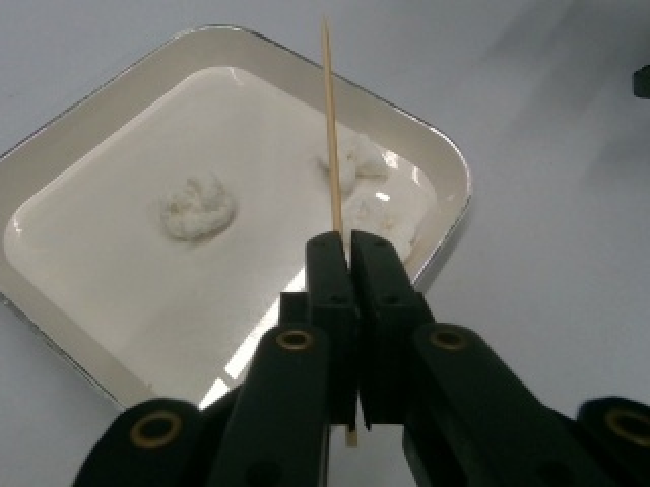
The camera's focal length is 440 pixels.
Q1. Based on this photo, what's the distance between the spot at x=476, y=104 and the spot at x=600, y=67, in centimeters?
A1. 7.7 cm

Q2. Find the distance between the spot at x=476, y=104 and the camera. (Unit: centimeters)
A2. 21.8 cm

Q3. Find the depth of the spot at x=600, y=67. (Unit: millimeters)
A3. 237 mm

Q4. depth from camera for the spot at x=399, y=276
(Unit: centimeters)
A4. 8.7 cm

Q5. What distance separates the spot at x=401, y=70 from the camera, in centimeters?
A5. 22.6 cm

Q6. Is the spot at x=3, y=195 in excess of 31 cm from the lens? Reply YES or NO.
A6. NO

